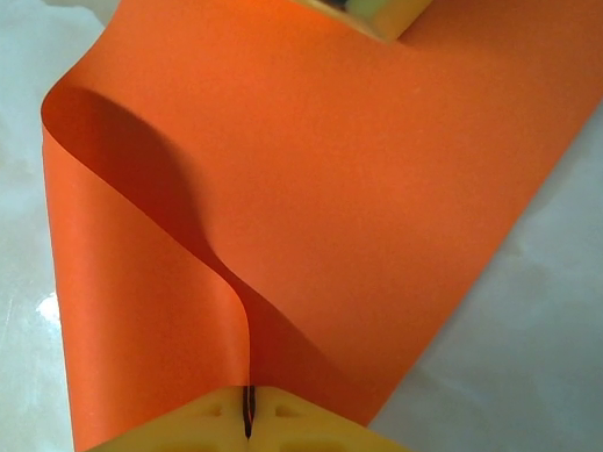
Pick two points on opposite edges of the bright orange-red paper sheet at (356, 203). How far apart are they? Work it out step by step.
True span ~ 10.2 cm
Endpoints: (49, 203), (528, 203)
Apparent span = 528 - 49 = 479 px
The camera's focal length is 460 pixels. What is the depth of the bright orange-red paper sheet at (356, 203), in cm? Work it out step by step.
Depth = focal length * true span / apparent span = 460 * 10.2 / 479 = 9.8 cm
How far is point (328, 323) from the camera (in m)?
0.092
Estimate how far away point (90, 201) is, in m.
0.103
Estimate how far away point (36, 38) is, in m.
0.114
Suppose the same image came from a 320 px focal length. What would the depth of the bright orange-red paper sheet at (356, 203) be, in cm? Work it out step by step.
Depth = focal length * true span / apparent span = 320 * 10.2 / 479 = 6.8 cm
